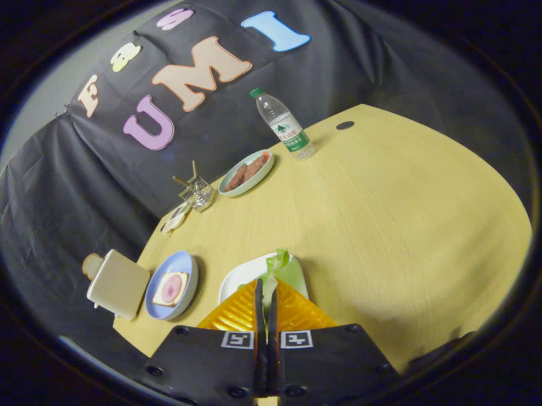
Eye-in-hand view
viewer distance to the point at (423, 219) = 17.3 cm
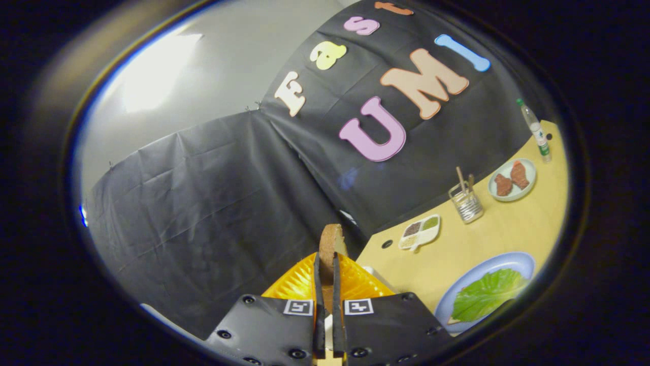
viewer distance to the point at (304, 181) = 102.7 cm
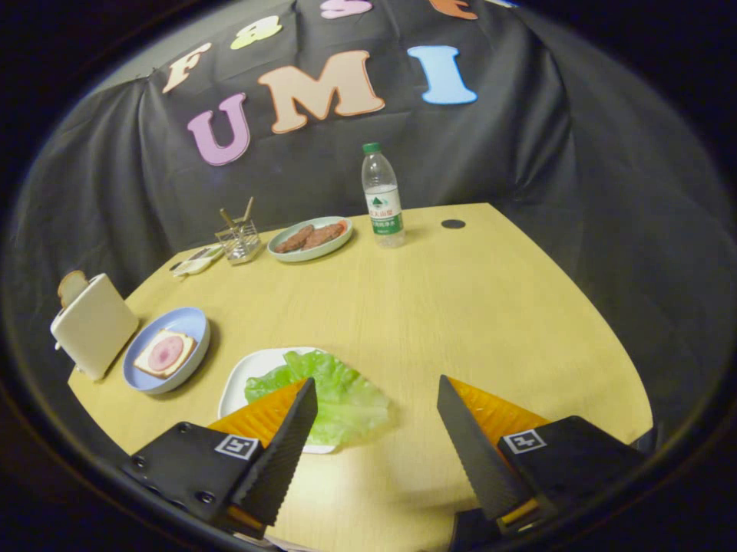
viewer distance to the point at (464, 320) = 30.2 cm
